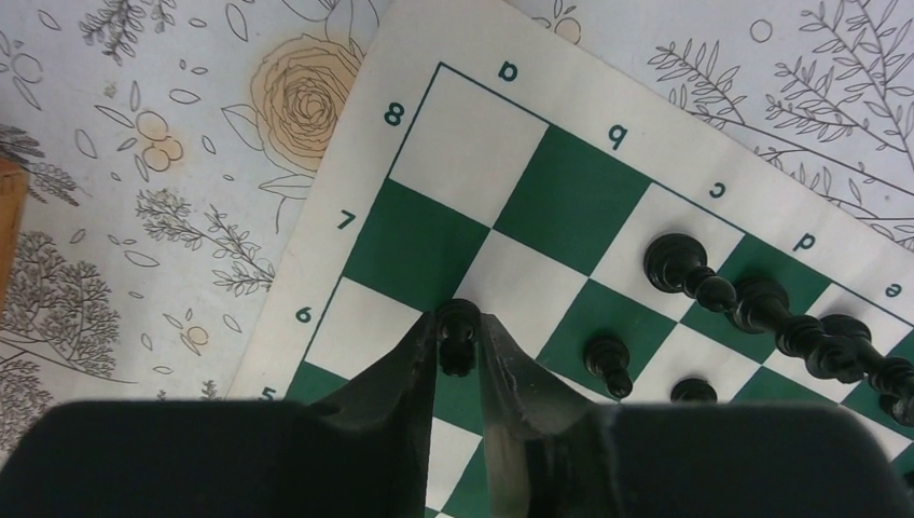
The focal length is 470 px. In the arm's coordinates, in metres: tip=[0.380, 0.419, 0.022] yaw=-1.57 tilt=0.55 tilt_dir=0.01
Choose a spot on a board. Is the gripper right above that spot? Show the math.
Board: at (512, 167)
Spot straight below the gripper: (459, 316)
Gap right in the picture: about 0.017 m
Gap up in the picture: about 0.047 m
Picture right, in the arm's axes = (cos(yaw), sin(yaw)) = (cos(-1.57), sin(-1.57)) = (0.001, -1.000)
Picture up, in the arm's axes = (-sin(yaw), cos(yaw)) = (1.000, 0.001)
Move = gap right * picture right + gap up * picture up = 0.017 * (0.001, -1.000) + 0.047 * (1.000, 0.001) = (0.047, -0.017) m
Goal = tip + move = (0.380, 0.419) + (0.047, -0.017) = (0.427, 0.402) m
Distance to move = sqrt(0.047^2 + (-0.017)^2) = 0.050 m
Lined up (within 0.02 m)? 0.050 >= 0.02, so no
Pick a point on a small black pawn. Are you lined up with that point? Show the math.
Small black pawn: at (607, 356)
Spot straight below the gripper: (459, 316)
Gap right in the picture: about 0.051 m
Gap up in the picture: about -0.016 m
Picture right, in the arm's axes = (cos(yaw), sin(yaw)) = (cos(-1.57), sin(-1.57)) = (0.001, -1.000)
Picture up, in the arm's axes = (-sin(yaw), cos(yaw)) = (1.000, 0.001)
Move = gap right * picture right + gap up * picture up = 0.051 * (0.001, -1.000) + (-0.016) * (1.000, 0.001) = (-0.016, -0.051) m
Goal = tip + move = (0.380, 0.419) + (-0.016, -0.051) = (0.364, 0.368) m
Distance to move = sqrt((-0.016)^2 + (-0.051)^2) = 0.053 m
Lined up (within 0.02 m)? 0.053 >= 0.02, so no
